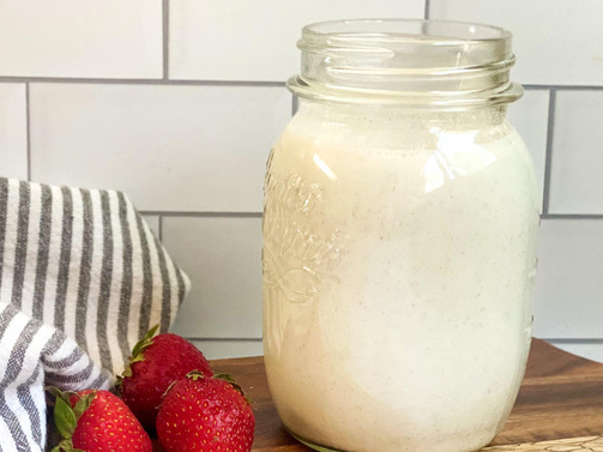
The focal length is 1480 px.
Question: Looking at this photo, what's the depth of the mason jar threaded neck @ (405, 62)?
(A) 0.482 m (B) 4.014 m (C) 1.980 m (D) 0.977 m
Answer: (A)

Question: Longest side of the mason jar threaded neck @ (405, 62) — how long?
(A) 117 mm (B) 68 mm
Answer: (B)

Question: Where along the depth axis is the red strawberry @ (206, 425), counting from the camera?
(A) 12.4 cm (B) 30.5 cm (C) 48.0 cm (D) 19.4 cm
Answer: (C)

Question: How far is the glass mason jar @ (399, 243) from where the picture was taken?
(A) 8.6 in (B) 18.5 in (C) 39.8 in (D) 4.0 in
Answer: (B)

